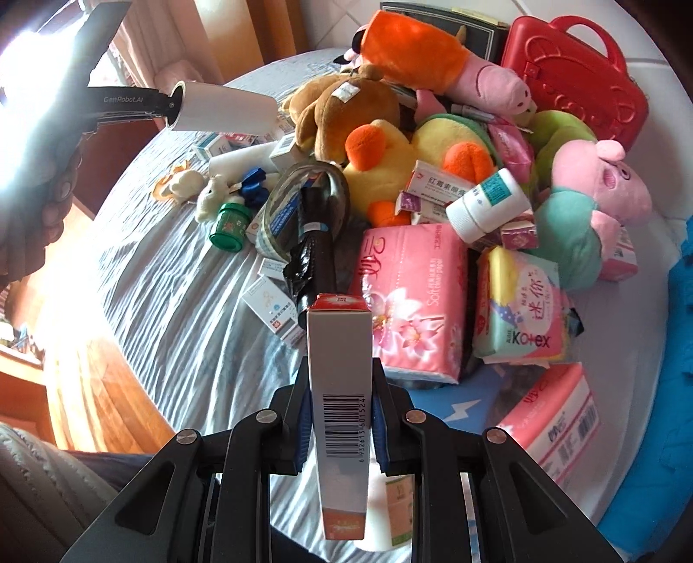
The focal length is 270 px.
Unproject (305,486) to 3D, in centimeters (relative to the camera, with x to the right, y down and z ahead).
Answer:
(-3.1, 16.5, 18.8)

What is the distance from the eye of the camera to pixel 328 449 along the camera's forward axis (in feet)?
0.311

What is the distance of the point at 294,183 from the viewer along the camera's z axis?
0.234 meters

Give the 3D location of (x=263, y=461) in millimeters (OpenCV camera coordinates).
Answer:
(-22, 47, 63)

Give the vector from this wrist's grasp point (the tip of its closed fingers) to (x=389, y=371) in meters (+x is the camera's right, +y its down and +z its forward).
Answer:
(0.030, 0.013, 0.040)

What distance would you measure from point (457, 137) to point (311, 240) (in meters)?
0.161

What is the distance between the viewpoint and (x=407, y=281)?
0.183 meters

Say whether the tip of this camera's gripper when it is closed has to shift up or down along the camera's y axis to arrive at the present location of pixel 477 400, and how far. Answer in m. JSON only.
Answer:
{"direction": "down", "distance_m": 0.054}

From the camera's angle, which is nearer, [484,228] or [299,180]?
[484,228]

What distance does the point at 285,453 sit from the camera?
0.067m

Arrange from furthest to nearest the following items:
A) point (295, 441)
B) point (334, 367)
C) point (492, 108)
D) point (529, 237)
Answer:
point (492, 108) > point (529, 237) > point (334, 367) > point (295, 441)

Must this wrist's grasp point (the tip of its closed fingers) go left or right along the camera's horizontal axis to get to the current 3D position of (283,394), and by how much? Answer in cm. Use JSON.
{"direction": "left", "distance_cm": 2.2}

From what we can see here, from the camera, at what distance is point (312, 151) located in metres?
0.266

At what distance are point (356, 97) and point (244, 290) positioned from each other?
220mm

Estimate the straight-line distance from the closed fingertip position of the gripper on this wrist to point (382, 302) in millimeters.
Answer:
71

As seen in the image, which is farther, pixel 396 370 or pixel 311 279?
pixel 311 279

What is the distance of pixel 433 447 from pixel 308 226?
0.632 ft

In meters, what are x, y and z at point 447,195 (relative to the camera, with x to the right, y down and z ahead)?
(0.084, -0.080, 0.190)

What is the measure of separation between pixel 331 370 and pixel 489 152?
233 mm

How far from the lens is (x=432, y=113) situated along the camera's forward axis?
0.224 meters

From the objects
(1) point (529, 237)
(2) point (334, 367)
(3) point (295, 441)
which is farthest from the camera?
(1) point (529, 237)

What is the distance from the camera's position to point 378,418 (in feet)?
0.274

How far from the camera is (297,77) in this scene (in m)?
0.456

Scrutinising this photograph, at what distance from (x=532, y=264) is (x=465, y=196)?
7.5 cm

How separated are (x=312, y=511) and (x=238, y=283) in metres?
0.234

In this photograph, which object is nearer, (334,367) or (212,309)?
(334,367)

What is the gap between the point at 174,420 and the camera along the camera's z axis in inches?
8.54
